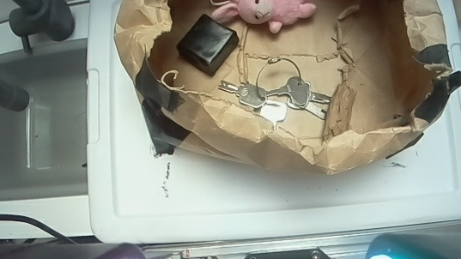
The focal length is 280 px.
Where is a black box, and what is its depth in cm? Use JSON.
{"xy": [208, 42], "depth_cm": 27.6}
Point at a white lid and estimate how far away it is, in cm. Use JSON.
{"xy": [272, 195], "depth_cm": 28.4}
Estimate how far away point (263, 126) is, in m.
0.174
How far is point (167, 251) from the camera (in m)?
0.274
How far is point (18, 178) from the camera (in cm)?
29.7
